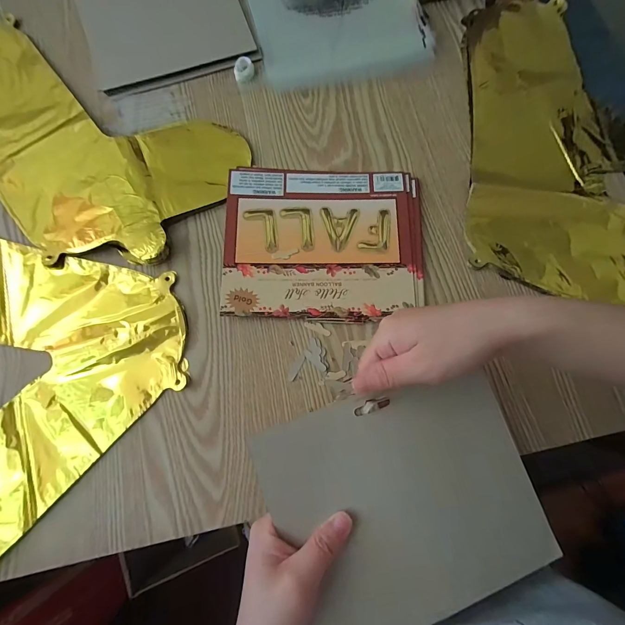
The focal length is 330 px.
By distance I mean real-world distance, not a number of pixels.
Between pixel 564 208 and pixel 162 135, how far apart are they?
1.501 feet

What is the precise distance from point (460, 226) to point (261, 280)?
0.22 meters

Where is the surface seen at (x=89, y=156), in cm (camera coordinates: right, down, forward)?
(-25.4, -17.8, 37.1)

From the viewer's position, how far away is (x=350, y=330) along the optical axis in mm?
328

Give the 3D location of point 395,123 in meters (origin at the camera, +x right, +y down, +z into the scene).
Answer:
(0.099, -0.226, 0.389)

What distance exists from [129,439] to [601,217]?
0.52 metres

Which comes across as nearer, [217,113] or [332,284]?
[332,284]

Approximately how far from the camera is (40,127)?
0.39m

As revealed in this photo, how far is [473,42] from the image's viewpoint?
1.365 ft

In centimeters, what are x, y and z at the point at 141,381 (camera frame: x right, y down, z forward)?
(-16.5, 6.7, 31.5)

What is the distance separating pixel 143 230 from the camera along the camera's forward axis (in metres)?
0.34

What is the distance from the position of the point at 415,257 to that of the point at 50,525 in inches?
16.59

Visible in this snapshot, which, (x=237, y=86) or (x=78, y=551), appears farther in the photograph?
(x=237, y=86)

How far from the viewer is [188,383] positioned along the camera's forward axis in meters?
0.32

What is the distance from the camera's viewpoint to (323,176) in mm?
362

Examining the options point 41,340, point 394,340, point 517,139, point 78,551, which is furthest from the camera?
point 517,139

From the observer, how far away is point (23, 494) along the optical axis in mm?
294

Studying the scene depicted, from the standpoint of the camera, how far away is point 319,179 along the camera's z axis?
1.182 feet

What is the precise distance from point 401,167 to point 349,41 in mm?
229

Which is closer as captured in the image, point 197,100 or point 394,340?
point 394,340

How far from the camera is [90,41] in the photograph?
427 mm

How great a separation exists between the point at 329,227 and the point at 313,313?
9.5 centimetres

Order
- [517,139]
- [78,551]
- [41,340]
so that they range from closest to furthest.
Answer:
[78,551], [41,340], [517,139]
